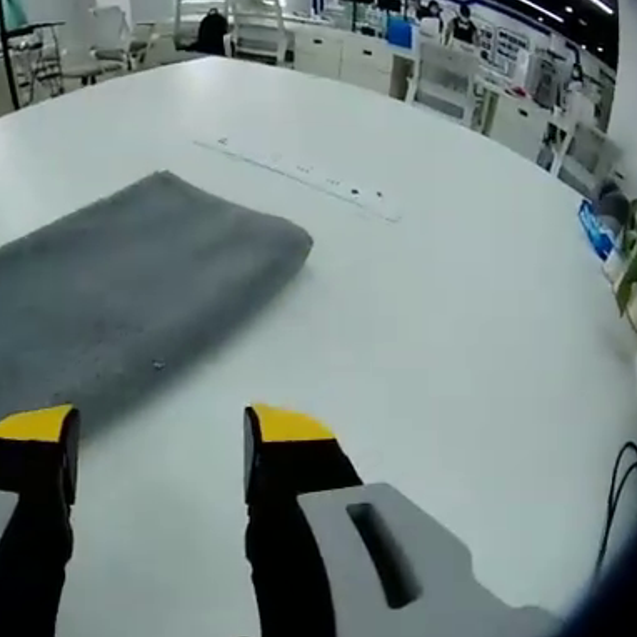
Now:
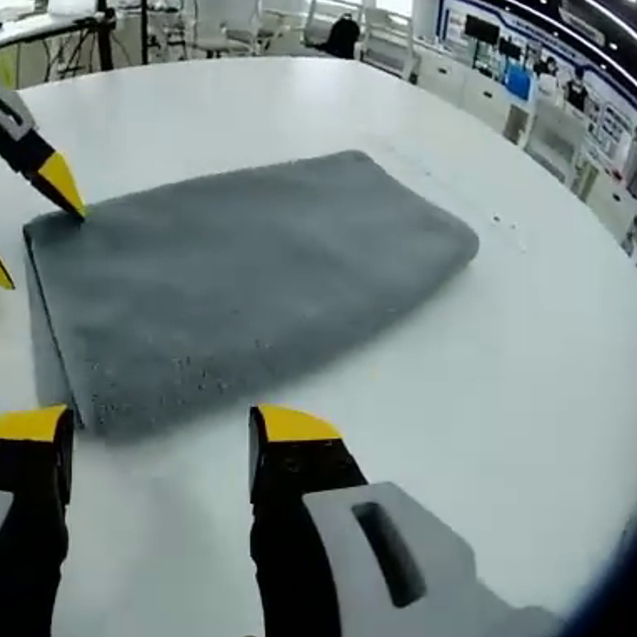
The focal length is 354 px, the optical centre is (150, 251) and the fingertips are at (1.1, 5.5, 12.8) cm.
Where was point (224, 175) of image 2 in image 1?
[27, 237]
